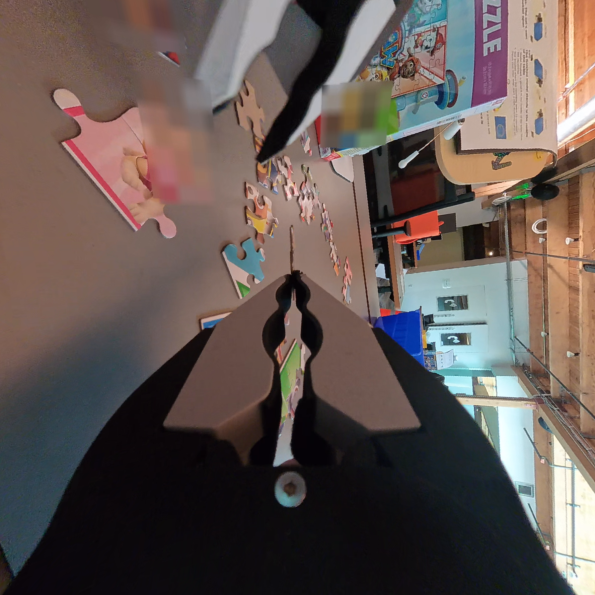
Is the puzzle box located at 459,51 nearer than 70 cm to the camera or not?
yes
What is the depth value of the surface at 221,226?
about 17.7 cm
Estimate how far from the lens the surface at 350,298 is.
about 47.4 cm
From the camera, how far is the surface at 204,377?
about 7.5 cm
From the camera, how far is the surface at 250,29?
about 10.4 cm
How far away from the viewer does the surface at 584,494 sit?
about 471.3 cm
